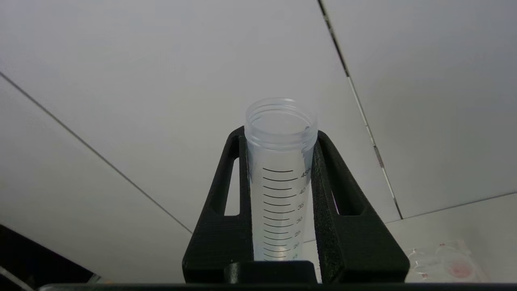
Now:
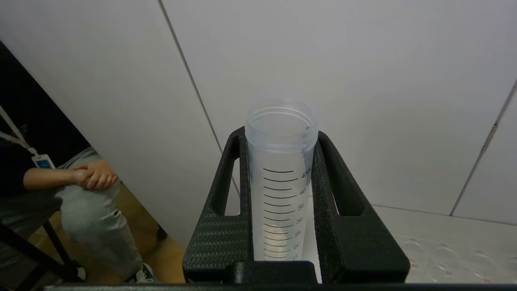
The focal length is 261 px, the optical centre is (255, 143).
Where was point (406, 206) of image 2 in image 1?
hidden
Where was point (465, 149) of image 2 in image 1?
[372, 171]
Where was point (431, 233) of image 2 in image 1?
hidden
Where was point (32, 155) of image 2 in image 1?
out of view
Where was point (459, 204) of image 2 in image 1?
[402, 209]
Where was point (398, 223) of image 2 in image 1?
hidden
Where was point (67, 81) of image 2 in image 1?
[55, 228]
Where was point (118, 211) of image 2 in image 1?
out of view
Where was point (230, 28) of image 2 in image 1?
[156, 155]
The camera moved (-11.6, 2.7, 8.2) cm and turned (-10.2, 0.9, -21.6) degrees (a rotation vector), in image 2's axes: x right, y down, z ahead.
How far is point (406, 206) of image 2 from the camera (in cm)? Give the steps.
Same point in image 1: hidden, so can't triangulate
Depth by eye ≈ 45.4 cm
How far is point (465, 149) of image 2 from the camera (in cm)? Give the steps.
Same point in image 1: (372, 171)
Lens distortion: small
Corrected for the turn = (372, 171) rotated by (10.2, -0.9, 21.6) degrees = (356, 165)
Parallax in x = 356 - 465 = -109 px
Pixels from centre = 356 - 255 = 101 px
Depth = (focal length * move right - pixels from centre * move ahead) / parallax = (261 * (-11.6) - 101 * 8.2) / (-109) = (-3027.6 - 828.2) / (-109) = -3855.8 / (-109) = 35.4 cm
